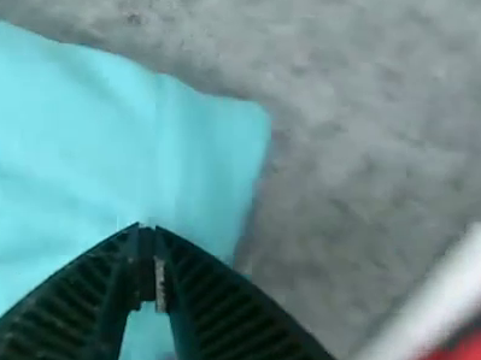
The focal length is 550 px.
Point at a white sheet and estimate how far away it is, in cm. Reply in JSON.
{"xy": [435, 305], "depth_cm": 14.2}
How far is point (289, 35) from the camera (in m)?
0.12
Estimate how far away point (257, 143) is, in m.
0.12
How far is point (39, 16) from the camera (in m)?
0.12
